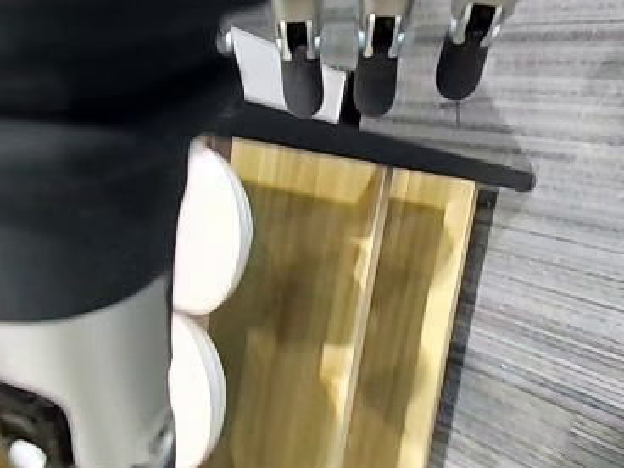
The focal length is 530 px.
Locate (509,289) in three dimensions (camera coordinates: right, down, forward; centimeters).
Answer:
(23.7, 6.6, 66.3)

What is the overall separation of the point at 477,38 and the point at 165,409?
13.3 centimetres

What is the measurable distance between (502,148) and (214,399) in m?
0.513

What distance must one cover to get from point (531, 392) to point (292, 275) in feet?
1.152

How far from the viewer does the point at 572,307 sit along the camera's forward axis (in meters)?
0.623

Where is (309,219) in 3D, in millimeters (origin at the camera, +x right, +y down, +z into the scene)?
(-2, -13, 473)

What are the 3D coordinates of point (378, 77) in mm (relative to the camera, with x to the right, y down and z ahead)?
(21, -50, 170)

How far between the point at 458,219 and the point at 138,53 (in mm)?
587

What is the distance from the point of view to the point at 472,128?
0.687 m

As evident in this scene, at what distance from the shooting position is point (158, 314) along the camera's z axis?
0.069m

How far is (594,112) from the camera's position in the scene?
604mm

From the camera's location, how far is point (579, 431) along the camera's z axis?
62.0 cm

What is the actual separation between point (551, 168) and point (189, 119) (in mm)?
645

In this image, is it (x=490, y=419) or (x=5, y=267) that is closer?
(x=5, y=267)

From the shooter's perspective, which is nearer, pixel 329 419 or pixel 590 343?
pixel 329 419

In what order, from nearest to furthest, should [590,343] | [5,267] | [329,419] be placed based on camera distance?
[5,267] → [329,419] → [590,343]

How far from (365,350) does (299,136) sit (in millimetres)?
393

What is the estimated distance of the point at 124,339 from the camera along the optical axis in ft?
0.215

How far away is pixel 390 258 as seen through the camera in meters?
0.632

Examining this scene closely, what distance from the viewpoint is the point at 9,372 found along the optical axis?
0.205 feet

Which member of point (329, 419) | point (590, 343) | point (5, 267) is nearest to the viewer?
point (5, 267)

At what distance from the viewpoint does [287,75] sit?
0.547 ft
